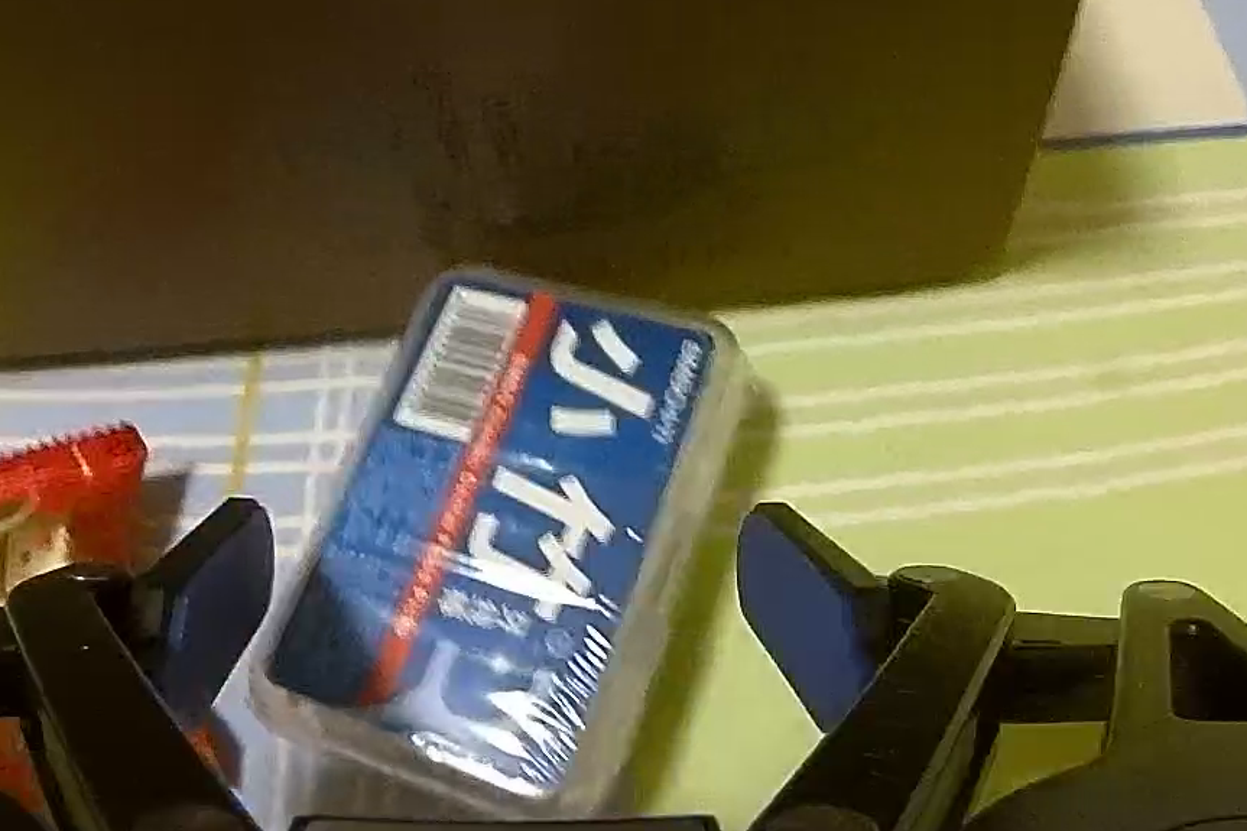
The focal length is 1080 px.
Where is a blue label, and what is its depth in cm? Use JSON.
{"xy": [477, 571], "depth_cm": 12.6}
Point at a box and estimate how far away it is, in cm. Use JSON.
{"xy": [646, 16], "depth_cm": 13.7}
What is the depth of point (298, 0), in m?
0.133
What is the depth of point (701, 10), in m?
0.135
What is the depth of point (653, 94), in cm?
14.9
